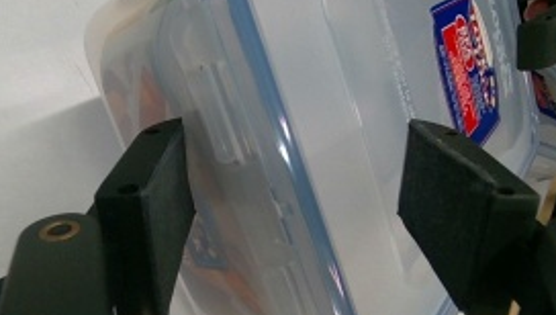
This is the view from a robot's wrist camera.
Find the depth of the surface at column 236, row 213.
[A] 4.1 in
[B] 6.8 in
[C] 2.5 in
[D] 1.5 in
[A]
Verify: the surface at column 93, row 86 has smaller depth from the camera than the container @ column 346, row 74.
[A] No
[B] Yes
[A]
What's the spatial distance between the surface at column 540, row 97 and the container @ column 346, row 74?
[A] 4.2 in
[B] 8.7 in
[B]
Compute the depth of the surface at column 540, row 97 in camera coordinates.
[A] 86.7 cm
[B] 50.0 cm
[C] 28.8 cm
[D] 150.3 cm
[C]
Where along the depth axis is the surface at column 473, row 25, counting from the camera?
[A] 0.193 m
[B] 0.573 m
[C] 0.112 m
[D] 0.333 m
[A]
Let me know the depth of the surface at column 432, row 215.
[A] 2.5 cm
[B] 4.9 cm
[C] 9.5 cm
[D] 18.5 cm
[C]
